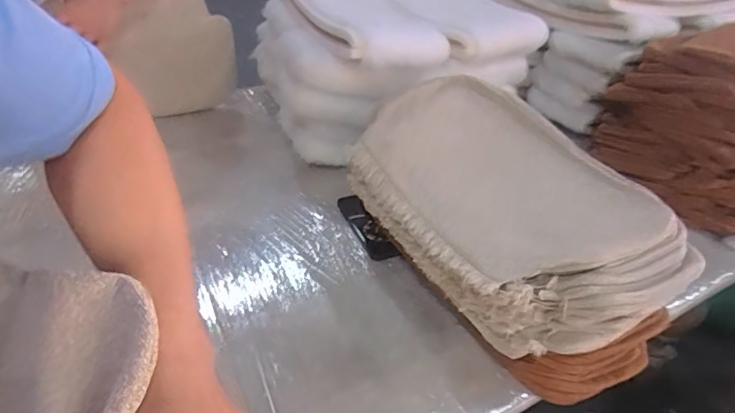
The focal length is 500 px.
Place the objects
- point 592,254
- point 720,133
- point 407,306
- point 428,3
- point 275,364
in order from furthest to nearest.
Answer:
point 428,3 > point 720,133 > point 407,306 > point 275,364 > point 592,254

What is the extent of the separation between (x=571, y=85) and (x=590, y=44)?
3.97 inches

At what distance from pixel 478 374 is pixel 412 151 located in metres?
0.322

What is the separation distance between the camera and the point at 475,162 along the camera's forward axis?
2.404 feet

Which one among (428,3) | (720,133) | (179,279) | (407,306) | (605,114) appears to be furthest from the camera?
(428,3)

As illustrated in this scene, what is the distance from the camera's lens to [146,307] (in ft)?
1.031

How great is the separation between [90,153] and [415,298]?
471mm

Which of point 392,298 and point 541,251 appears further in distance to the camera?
point 392,298

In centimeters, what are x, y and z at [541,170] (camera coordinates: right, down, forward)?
(25.5, -5.2, 71.9)

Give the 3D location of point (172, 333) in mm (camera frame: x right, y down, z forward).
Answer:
(-130, 85, 332)

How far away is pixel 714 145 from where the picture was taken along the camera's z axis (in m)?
0.834

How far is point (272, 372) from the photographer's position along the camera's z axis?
0.613 m

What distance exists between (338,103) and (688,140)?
24.29 inches

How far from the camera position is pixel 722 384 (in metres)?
1.437

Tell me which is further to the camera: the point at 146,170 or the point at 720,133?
the point at 720,133

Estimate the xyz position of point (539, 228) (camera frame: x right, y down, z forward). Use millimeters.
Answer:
(216, 28, 618)

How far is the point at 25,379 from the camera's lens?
1.148ft

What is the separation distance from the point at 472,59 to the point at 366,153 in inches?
13.13

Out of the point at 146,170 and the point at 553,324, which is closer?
the point at 146,170

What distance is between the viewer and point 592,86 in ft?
3.512

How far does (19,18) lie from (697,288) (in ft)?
2.939

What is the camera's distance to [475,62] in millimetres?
926

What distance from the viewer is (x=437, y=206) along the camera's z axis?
25.98 inches
